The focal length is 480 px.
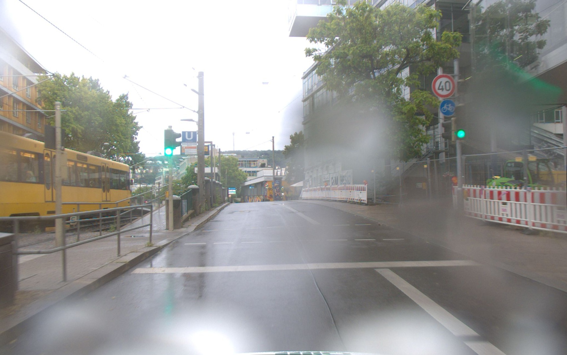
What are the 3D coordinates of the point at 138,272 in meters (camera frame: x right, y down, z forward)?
(-2.54, 1.58, 8.13)

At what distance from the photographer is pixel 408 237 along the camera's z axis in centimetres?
1215

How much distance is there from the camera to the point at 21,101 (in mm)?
60724

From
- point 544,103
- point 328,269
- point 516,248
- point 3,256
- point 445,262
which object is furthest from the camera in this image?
point 544,103

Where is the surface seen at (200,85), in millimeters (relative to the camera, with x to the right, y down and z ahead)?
(-4287, -4140, 23359)

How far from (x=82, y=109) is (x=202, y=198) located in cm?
4908

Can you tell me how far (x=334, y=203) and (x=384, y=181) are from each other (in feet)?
18.6

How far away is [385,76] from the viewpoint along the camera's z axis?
28439mm

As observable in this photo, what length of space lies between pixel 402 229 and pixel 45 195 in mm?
14557

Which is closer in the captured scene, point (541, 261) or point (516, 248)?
point (541, 261)

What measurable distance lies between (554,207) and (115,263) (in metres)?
9.67

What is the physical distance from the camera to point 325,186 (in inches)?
1471

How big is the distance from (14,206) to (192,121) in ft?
29.0

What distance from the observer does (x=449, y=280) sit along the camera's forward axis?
23.3 ft

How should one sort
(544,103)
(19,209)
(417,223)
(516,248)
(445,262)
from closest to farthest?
(445,262) < (516,248) < (417,223) < (19,209) < (544,103)

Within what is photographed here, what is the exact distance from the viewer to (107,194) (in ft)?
90.5

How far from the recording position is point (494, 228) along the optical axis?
12.8 m

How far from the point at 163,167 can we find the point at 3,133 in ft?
116

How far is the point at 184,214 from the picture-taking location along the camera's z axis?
1766cm

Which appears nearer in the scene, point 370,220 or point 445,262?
point 445,262

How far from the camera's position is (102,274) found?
23.9 feet

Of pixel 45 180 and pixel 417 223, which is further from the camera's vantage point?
pixel 45 180

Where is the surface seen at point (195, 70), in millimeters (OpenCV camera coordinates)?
(-4311, -4642, 22303)
